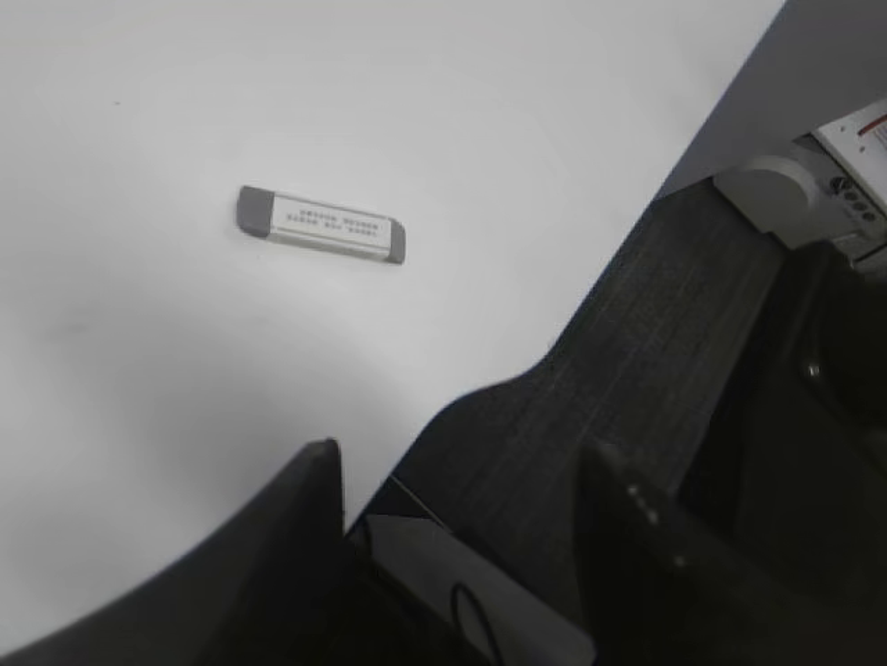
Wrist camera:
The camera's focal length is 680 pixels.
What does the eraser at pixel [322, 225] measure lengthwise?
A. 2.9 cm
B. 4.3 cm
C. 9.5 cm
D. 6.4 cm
D
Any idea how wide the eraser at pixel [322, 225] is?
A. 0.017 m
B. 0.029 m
A
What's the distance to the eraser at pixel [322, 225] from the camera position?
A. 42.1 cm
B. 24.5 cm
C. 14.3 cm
B
